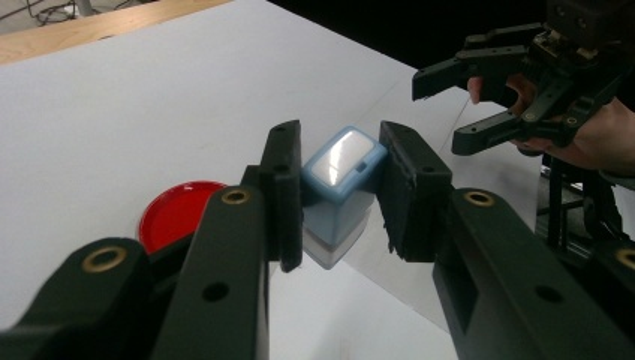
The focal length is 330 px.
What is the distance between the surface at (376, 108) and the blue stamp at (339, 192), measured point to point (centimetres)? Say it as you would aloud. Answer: Thirty-one centimetres.
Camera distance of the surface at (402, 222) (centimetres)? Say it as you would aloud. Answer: Nine centimetres.
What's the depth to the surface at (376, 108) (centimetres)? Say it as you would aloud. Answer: Thirty-nine centimetres.
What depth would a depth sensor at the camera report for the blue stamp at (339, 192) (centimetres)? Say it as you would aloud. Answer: Nine centimetres.
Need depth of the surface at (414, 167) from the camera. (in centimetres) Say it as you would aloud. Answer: Eight centimetres.
